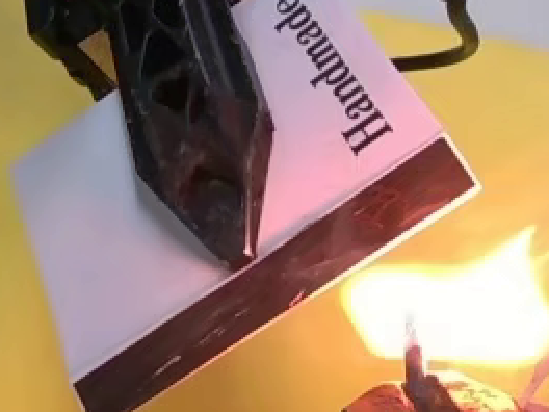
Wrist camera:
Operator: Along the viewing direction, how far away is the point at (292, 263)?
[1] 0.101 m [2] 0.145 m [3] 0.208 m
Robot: 2
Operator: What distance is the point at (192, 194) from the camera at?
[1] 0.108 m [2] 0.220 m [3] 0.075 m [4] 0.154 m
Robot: 4
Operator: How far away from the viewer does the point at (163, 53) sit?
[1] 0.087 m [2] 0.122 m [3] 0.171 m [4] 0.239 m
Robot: 3
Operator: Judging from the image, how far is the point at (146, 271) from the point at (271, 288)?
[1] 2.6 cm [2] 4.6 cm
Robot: 1
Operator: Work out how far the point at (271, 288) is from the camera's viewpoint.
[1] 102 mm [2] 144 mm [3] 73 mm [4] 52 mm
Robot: 2
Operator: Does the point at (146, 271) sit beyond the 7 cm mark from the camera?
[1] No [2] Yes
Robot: 2
